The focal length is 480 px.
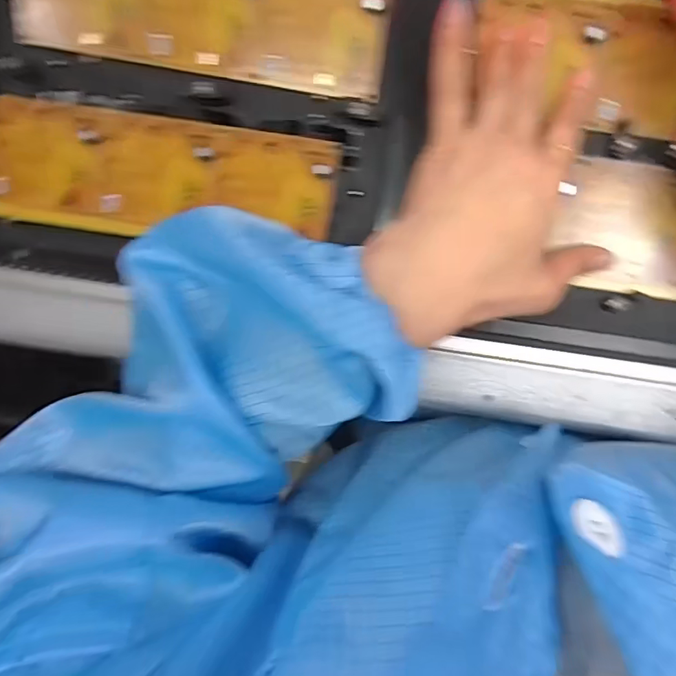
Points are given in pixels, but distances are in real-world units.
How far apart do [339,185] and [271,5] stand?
0.104 metres

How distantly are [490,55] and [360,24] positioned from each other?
7.5 cm

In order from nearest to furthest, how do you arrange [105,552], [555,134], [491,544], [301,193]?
[491,544], [105,552], [555,134], [301,193]

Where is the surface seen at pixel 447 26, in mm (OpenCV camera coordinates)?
(55, -148, 229)

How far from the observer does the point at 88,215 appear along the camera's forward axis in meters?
0.315

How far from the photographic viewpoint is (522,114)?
0.243 metres

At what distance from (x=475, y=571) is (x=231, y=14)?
0.311 m

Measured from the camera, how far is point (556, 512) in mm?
157

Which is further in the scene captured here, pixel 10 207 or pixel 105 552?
pixel 10 207

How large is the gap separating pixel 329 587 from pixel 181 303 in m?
0.139

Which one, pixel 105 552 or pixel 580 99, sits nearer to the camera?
pixel 105 552

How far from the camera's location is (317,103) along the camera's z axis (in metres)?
0.293

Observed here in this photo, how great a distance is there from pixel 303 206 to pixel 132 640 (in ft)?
0.735

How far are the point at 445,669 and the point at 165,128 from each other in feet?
1.016

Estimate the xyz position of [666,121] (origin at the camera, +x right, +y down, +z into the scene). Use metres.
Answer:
(0.188, -0.122, 0.255)

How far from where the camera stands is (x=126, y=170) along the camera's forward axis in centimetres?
31.2

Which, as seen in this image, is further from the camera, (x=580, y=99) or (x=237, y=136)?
(x=237, y=136)

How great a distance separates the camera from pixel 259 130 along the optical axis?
11.91 inches

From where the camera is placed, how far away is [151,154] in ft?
1.011

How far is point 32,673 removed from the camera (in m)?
0.189

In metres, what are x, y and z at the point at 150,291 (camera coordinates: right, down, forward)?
(-0.084, -0.021, 0.238)

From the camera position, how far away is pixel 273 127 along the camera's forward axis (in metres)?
0.305

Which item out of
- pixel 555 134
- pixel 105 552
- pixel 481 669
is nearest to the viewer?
pixel 481 669
